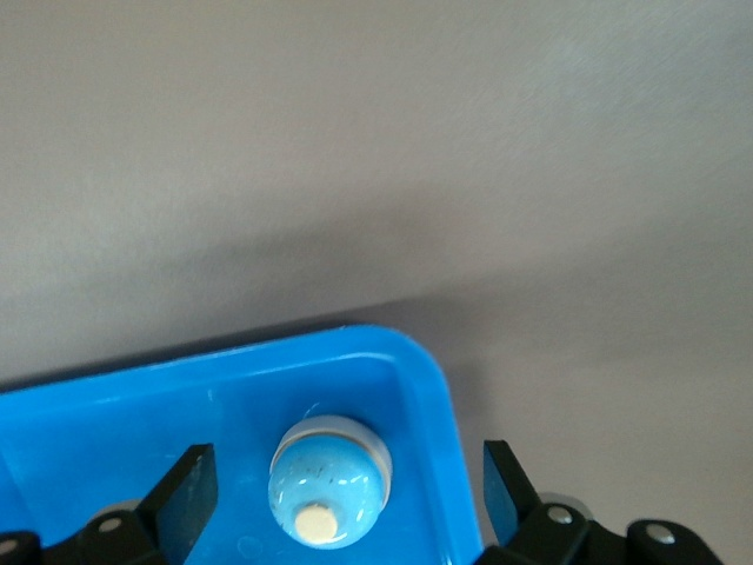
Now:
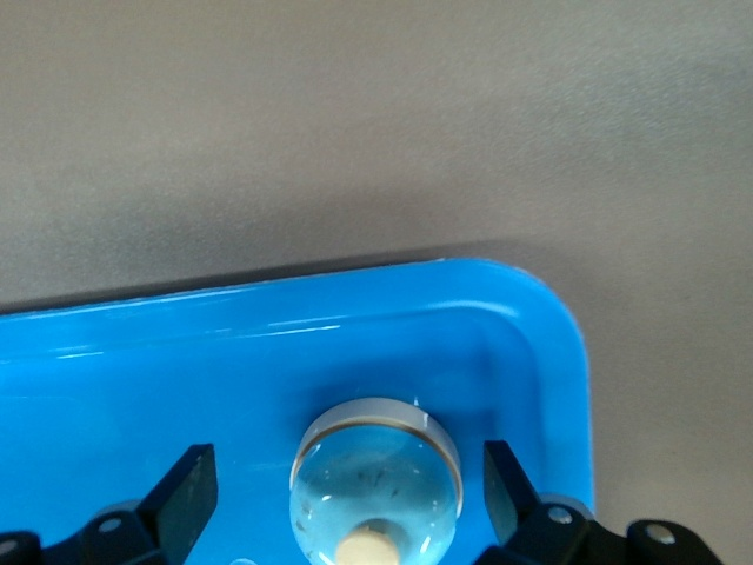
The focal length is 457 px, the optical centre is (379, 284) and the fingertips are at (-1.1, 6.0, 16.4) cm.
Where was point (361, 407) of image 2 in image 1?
[313, 422]
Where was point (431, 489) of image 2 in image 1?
[361, 476]
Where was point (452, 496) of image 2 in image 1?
[379, 481]
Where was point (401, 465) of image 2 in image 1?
[337, 462]
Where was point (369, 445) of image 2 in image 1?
[315, 449]
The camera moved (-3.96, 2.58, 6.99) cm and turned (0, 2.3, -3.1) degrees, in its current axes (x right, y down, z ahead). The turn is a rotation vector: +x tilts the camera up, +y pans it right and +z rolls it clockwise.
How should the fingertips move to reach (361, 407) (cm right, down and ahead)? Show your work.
In image 1: (313, 422)
Lens distortion: small
With the camera's turn undone = (313, 422) rotated by (0, -2.3, 3.1) degrees = (287, 419)
Shift in x = 287 - 361 = -74 px
Pixels from centre = 287 - 379 = -92 px
Depth = (focal length × move right - pixels from centre × move ahead) / shift = (457 × (-3.96) - (-92) × 6.99) / (-74) = (-1809.72 - (-643.08)) / (-74) = -1166.64 / (-74) = 15.8 cm
Right of the camera = (x - centre x) × depth / focal length = (361 - 379) × 15.8 / 457 = -0.6 cm
Down from the camera = (y - centre y) × depth / focal length = (407 - 284) × 15.8 / 457 = 4.3 cm
Offset = (right, down, depth) - fingertips = (-0.6, 4.3, 15.8) - (-1.1, 6.0, 16.4) = (0.5, -1.7, -0.6) cm
Would the fingertips close on that exact spot? maybe
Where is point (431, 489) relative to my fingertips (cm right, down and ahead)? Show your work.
In image 1: (361, 476)
Lens distortion: small
With the camera's turn undone = (361, 476) rotated by (0, -2.3, 3.1) degrees = (332, 475)
Shift in x = 332 - 431 = -99 px
Pixels from centre = 332 - 379 = -47 px
Depth = (focal length × move right - pixels from centre × move ahead) / shift = (457 × (-3.96) - (-47) × 6.99) / (-99) = (-1809.72 - (-328.53)) / (-99) = -1481.19 / (-99) = 15.0 cm
Right of the camera = (x - centre x) × depth / focal length = (431 - 379) × 15.0 / 457 = 1.7 cm
Down from the camera = (y - centre y) × depth / focal length = (489 - 284) × 15.0 / 457 = 6.7 cm
Offset = (right, down, depth) - fingertips = (1.7, 6.7, 15.0) - (-1.1, 6.0, 16.4) = (2.8, 0.7, -1.4) cm
Would the fingertips close on that exact spot? maybe
